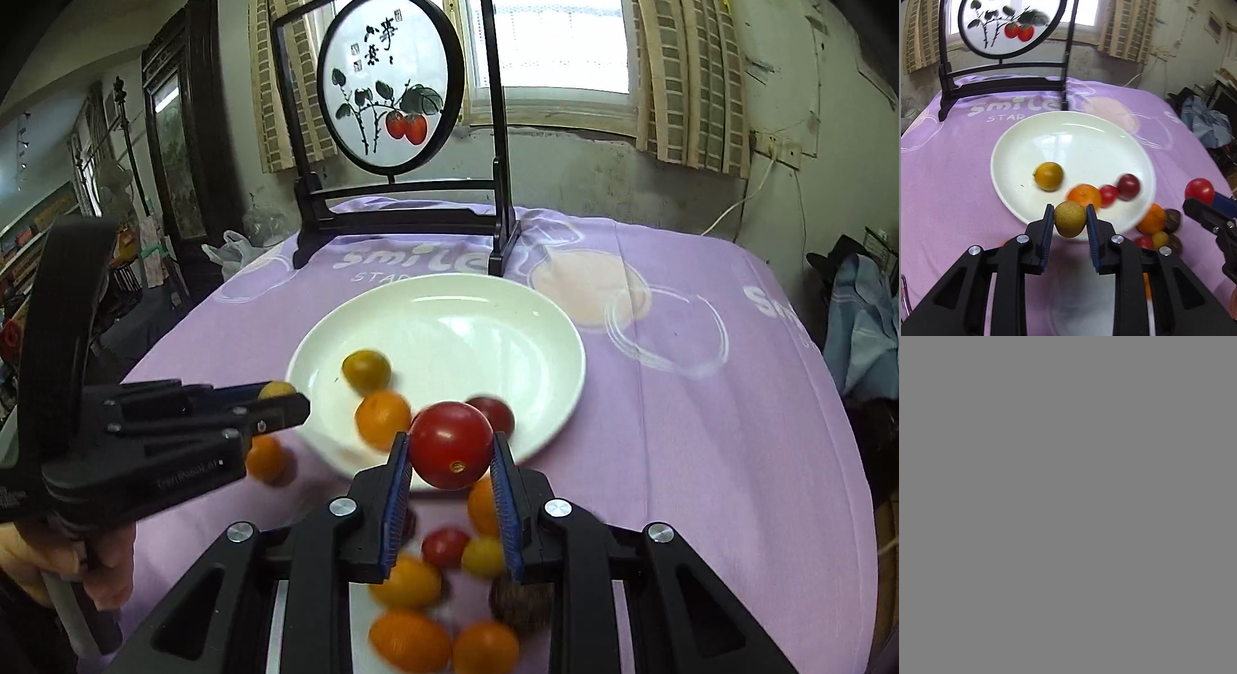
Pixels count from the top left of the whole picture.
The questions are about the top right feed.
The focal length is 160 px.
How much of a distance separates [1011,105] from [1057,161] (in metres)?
0.216

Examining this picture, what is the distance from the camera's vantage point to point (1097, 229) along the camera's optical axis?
3.48 inches

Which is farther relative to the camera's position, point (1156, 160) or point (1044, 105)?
point (1044, 105)

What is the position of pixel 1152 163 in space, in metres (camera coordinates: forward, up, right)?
(0.299, 0.010, 0.174)

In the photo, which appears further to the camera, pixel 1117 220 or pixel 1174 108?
pixel 1174 108

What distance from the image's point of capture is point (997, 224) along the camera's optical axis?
183 mm

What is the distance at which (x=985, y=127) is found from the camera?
298 mm

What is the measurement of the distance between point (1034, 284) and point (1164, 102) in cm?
70.8

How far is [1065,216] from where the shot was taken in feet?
0.359

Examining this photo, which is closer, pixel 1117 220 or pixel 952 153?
pixel 1117 220

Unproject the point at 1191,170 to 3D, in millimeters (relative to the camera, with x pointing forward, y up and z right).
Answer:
(302, -5, 297)

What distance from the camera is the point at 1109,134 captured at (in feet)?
1.016

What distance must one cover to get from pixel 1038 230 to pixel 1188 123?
3.825 ft

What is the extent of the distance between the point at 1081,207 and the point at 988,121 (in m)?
0.299

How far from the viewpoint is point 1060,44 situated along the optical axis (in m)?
0.763

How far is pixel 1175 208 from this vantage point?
23.5cm

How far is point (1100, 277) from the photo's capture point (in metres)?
0.157

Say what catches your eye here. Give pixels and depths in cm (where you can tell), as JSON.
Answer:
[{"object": "round painted screen", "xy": [1009, 28]}, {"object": "purple tablecloth", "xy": [942, 181], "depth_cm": 20.4}, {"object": "small yellow-brown fruit", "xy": [1070, 219], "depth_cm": 10.8}, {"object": "yellow-green fruit", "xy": [1049, 176], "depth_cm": 20.1}, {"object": "small red tomato", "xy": [1108, 194], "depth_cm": 20.0}, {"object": "dark red fruit", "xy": [1128, 186], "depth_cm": 20.4}]
